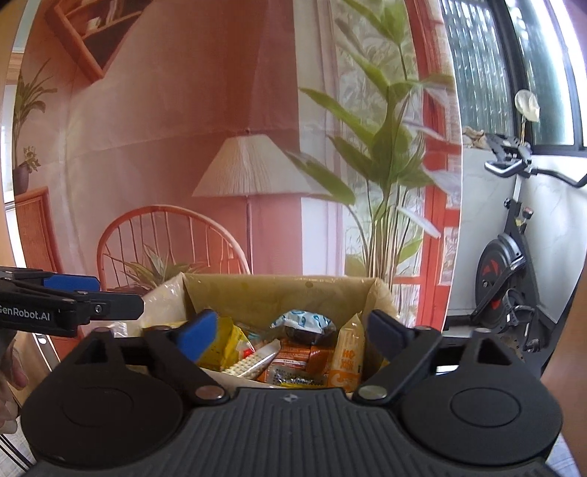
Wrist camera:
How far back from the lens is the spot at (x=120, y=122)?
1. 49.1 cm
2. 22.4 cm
1
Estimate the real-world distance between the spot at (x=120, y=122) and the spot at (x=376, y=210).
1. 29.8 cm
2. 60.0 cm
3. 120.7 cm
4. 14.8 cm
2
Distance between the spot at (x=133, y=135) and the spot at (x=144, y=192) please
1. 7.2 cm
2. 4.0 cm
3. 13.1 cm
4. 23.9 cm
3
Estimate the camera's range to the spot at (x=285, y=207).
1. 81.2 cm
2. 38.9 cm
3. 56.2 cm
3
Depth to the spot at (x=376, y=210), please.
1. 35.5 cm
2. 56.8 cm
2
